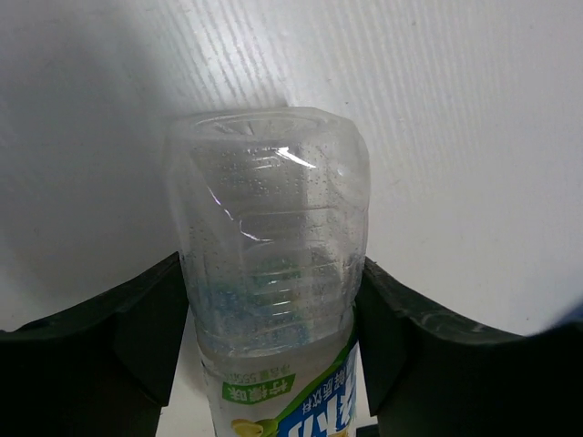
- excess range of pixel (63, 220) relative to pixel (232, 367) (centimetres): 2.4
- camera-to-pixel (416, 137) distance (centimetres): 18.1
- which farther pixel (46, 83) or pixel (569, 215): pixel (569, 215)
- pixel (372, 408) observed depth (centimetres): 10.9
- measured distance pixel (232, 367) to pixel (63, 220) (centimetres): 9.1
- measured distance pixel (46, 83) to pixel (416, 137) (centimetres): 16.2
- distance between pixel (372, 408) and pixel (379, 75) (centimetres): 13.7
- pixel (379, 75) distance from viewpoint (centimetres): 16.3
